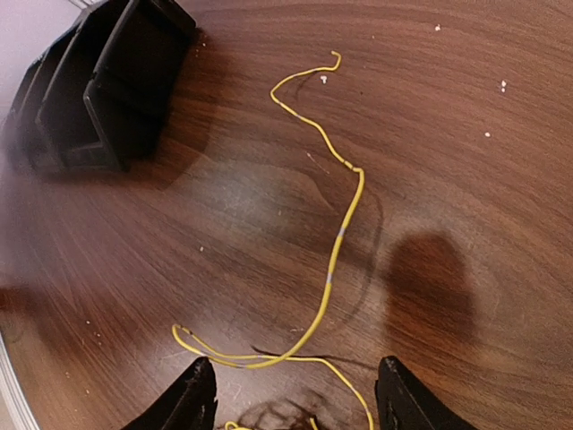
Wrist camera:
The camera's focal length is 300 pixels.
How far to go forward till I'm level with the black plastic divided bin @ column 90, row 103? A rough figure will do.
Roughly 12 centimeters ahead of the tips.
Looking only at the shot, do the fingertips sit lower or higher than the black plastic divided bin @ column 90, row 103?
The fingertips are lower in the shot.
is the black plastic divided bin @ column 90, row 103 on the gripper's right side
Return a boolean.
False
